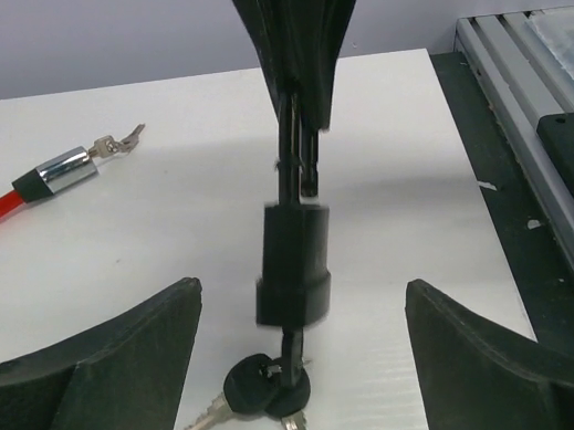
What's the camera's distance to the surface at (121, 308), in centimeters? 26.6 centimeters
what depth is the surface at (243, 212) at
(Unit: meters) 0.309 meters
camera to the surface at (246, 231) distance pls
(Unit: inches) 11.6 inches
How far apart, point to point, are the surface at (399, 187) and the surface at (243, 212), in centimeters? 11.2 centimeters
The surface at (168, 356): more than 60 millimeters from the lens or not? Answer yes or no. yes
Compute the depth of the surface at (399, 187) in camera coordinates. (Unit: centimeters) 30.2 centimeters
